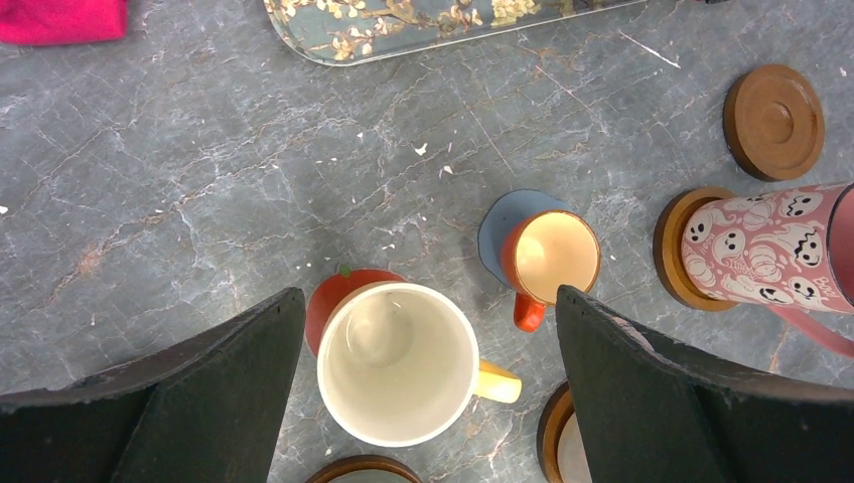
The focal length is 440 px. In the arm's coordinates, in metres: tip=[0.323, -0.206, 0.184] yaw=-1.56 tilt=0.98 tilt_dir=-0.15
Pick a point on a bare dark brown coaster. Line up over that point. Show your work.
Bare dark brown coaster: at (369, 462)
Where the gripper would land: (398, 292)
Gap right in the image ≈ -0.006 m
Gap up in the image ≈ -0.121 m
Image right, in the arm's axes = (cos(yaw), sin(yaw)) = (cos(-1.56), sin(-1.56)) = (0.011, -1.000)
Image up, in the arm's axes = (-sin(yaw), cos(yaw)) = (1.000, 0.011)
Move = gap right * image right + gap up * image up = -0.006 * (0.011, -1.000) + (-0.121) * (1.000, 0.011) = (-0.121, 0.005) m
New position = tip + move = (0.323, -0.206) + (-0.121, 0.005) = (0.202, -0.201) m
Distance to move = sqrt((-0.121)^2 + 0.005^2) = 0.121 m
Already lined up (within 0.02 m)? 0.121 >= 0.02, so no
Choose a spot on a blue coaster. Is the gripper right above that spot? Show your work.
Blue coaster: at (520, 203)
Where the gripper would land: (398, 292)
Gap right in the image ≈ 0.112 m
Gap up in the image ≈ 0.066 m
Image right, in the arm's axes = (cos(yaw), sin(yaw)) = (cos(-1.56), sin(-1.56)) = (0.011, -1.000)
Image up, in the arm's axes = (-sin(yaw), cos(yaw)) = (1.000, 0.011)
Move = gap right * image right + gap up * image up = 0.112 * (0.011, -1.000) + 0.066 * (1.000, 0.011) = (0.067, -0.111) m
New position = tip + move = (0.323, -0.206) + (0.067, -0.111) = (0.390, -0.317) m
Distance to move = sqrt(0.067^2 + (-0.111)^2) = 0.130 m
Lined up (within 0.02 m)? 0.130 >= 0.02, so no
